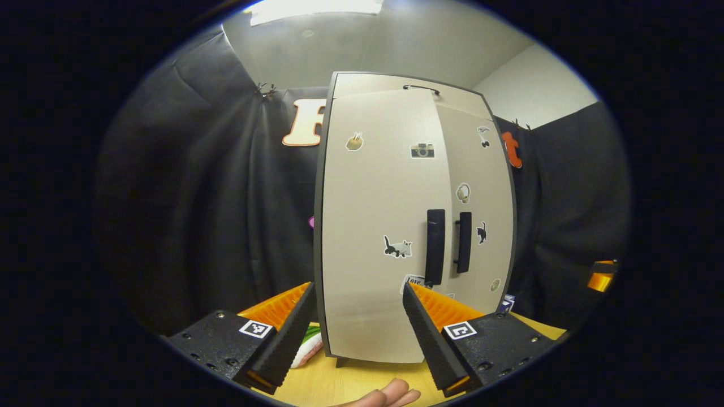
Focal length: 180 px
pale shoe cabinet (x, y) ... x=367, y=226
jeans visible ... no
